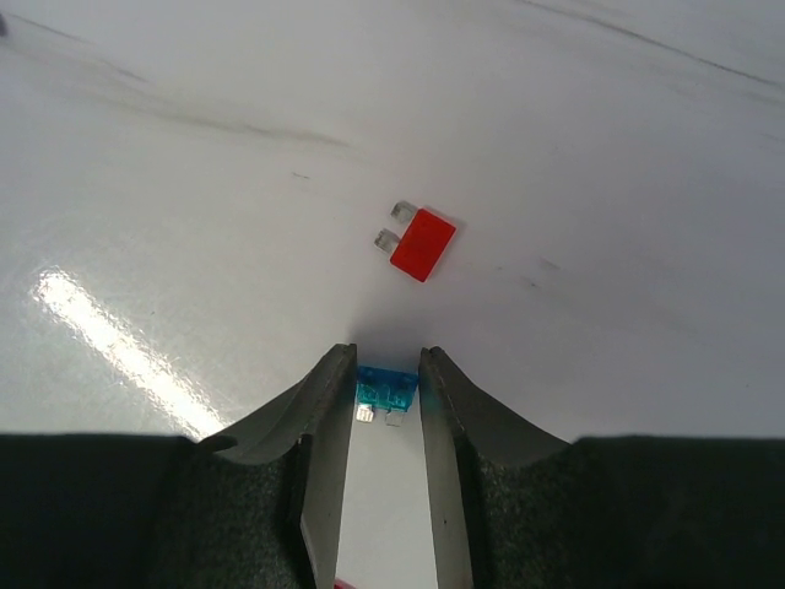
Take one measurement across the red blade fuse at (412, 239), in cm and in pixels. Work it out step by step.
Physical span ≈ 1.9 cm
Opposite edges: (397, 266), (429, 211)
Span in pixels = √((429 − 397)² + (266 − 211)²) = 64 px
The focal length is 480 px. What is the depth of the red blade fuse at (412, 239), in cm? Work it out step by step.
Distance = focal length × physical span ÷ span in pixels = 480 × 1.9 ÷ 64 = 14.2 cm
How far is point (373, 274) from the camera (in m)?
0.147
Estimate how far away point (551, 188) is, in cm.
14.1
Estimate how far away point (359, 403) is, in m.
0.154
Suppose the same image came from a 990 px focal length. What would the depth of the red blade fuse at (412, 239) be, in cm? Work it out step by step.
Distance = focal length × physical span ÷ span in pixels = 990 × 1.9 ÷ 64 = 29.4 cm
